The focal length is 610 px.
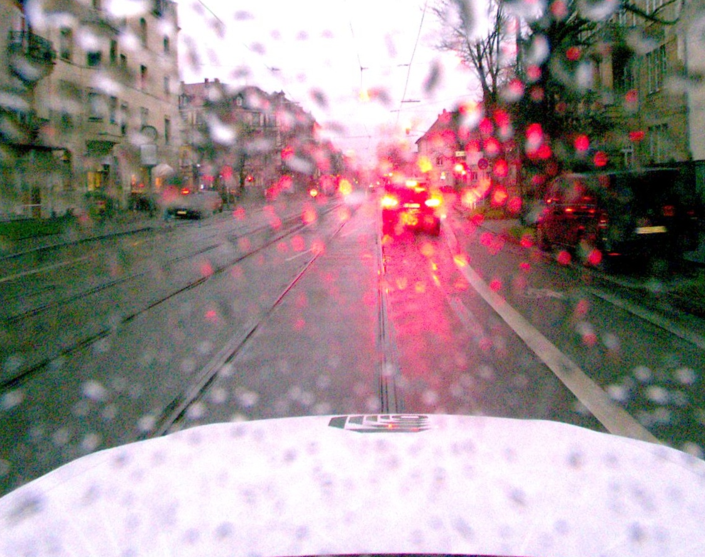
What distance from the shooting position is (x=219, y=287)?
960cm

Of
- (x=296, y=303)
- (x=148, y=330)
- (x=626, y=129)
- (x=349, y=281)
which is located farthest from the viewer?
(x=626, y=129)

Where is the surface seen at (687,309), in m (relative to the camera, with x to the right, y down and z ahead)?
(4.31, 0.38, 7.87)

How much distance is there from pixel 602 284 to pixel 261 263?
647cm

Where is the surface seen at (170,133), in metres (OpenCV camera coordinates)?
(-15.11, -11.93, 50.04)

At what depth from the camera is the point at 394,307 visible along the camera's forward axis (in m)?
7.75

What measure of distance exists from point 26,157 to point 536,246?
80.0ft

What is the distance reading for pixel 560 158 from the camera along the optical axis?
2853cm

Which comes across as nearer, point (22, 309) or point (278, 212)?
point (22, 309)

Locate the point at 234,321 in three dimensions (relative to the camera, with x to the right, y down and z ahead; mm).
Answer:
(-1361, 462, 7273)

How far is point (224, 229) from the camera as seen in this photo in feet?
78.0

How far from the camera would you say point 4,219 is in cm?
2725

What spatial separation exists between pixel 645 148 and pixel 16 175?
32.4 meters

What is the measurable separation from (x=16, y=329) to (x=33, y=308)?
129 cm

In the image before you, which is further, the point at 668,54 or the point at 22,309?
the point at 668,54

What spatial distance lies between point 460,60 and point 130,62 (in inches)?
993

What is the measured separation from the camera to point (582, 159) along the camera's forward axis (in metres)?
28.5

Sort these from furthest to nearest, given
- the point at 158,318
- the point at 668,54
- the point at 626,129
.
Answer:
the point at 626,129 > the point at 668,54 > the point at 158,318

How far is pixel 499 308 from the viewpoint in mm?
7588

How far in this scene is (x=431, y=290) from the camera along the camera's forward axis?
29.9 ft

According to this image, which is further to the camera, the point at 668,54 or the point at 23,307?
the point at 668,54

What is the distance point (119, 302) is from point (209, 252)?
645 centimetres

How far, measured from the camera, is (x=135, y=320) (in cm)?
757
